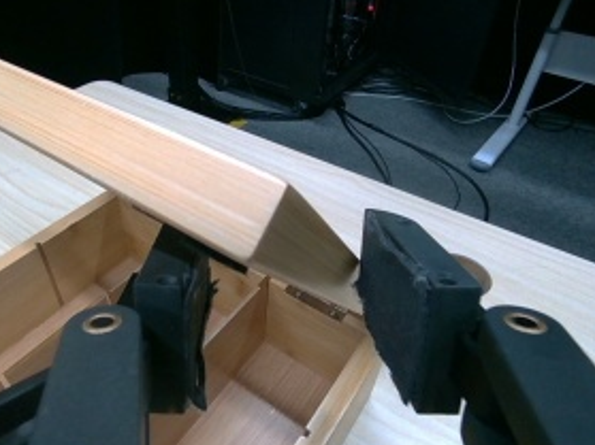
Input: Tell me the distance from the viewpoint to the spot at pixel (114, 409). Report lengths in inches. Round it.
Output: 2 in
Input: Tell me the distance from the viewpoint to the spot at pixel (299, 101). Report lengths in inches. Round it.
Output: 72 in
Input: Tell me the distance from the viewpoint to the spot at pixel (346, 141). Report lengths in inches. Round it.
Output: 69 in
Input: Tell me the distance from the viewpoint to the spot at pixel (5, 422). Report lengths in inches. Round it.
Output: 2 in
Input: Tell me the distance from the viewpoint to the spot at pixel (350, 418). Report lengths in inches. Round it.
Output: 10 in
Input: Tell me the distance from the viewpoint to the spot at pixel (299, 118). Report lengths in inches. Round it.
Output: 72 in
